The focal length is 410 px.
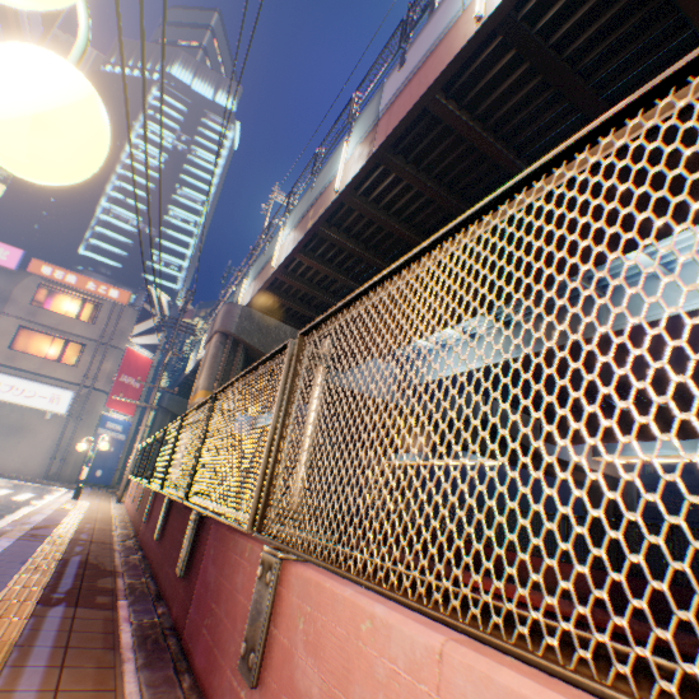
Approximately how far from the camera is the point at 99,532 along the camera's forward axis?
317 inches

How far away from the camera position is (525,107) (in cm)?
867

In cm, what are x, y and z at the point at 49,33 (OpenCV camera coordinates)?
(-1426, -1492, 1898)

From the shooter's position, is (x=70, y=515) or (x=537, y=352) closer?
(x=70, y=515)

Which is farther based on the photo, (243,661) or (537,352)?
(537,352)

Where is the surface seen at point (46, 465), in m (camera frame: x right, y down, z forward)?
(-17.75, 6.78, 22.68)

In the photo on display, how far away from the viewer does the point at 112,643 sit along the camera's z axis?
308 centimetres

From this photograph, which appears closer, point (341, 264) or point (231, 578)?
point (231, 578)

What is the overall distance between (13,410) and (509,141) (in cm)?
2778

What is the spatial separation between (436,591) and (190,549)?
11.7ft

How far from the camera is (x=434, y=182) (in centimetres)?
1071

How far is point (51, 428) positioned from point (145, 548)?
21813mm

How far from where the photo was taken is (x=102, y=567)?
5.36 metres

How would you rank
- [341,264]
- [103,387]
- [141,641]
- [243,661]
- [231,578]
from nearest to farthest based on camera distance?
1. [243,661]
2. [231,578]
3. [141,641]
4. [341,264]
5. [103,387]

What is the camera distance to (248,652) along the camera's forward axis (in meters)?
1.98

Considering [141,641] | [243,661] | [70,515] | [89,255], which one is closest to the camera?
[243,661]

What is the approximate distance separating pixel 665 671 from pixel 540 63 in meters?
9.32

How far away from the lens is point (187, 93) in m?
65.7

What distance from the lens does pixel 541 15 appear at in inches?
286

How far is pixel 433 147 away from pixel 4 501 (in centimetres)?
1561

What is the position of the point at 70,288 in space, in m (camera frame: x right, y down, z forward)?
(-18.16, -3.95, 25.64)

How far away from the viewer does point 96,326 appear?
25831 millimetres

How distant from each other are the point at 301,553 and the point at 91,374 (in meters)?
28.5
